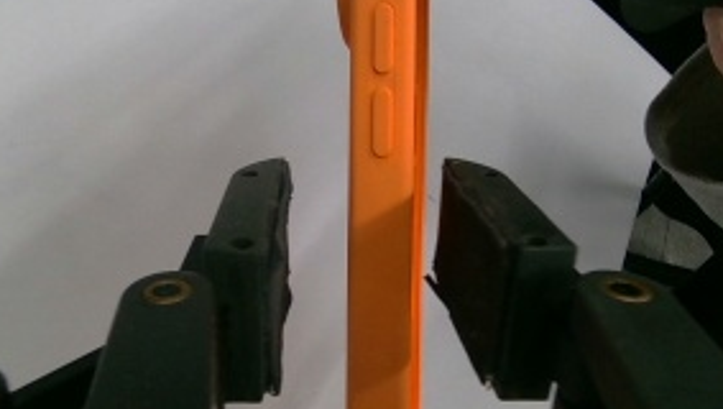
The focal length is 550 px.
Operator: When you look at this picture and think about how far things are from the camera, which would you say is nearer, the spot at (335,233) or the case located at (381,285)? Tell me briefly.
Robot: The case located at (381,285) is nearer the lens.
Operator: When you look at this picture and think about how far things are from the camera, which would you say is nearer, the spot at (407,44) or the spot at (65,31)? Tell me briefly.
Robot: The spot at (407,44) is nearer the lens.
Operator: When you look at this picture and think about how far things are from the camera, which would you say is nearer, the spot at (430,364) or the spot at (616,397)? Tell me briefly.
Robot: The spot at (616,397) is nearer the lens.
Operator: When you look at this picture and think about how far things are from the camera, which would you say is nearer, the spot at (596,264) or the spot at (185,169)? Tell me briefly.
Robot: The spot at (185,169) is nearer the lens.
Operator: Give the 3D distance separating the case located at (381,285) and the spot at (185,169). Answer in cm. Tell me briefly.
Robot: It's about 14.5 cm.
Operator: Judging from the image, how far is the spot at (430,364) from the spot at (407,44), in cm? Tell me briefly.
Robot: Around 17.3 cm, point to point.
